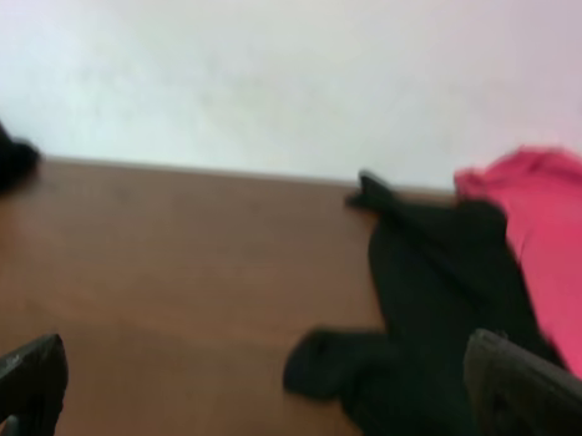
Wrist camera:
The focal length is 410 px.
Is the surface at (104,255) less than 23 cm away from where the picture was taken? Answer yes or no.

No

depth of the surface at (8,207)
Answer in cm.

Approximately 51.3 cm

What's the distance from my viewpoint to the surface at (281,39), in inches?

Approximately 21.3 in

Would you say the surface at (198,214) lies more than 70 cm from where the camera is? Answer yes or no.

No

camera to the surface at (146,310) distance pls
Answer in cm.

Approximately 35.8 cm

